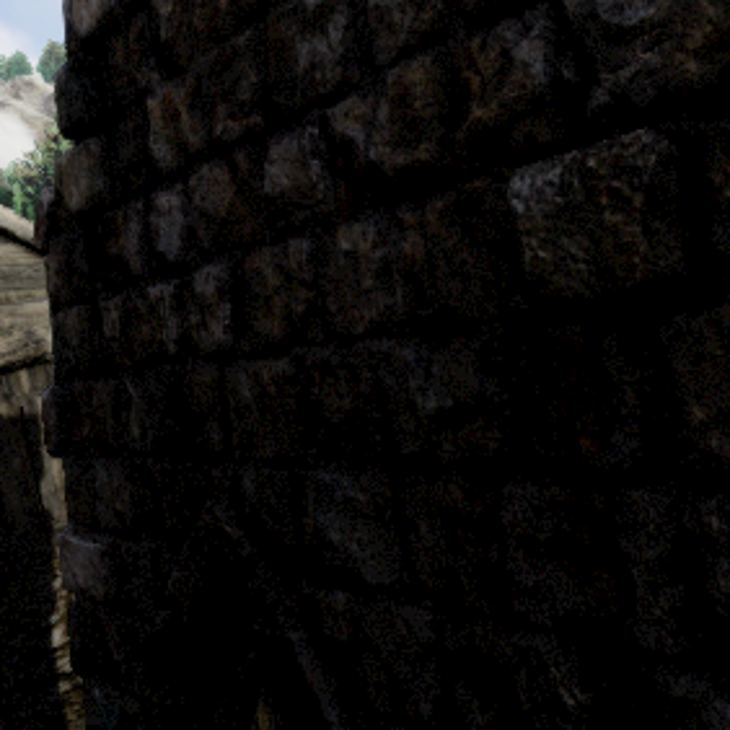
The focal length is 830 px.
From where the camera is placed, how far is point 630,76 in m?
1.88

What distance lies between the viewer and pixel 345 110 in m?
2.69

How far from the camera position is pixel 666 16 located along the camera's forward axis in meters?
1.80

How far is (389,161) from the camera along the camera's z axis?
2.55 metres

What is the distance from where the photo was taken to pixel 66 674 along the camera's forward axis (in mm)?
10874

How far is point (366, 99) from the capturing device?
2610 millimetres

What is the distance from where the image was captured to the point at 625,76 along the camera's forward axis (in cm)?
189

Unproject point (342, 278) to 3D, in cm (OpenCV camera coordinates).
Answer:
(-6, -30, 278)

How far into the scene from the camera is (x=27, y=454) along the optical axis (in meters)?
10.7

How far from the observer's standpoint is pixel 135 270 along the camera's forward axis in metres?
4.02
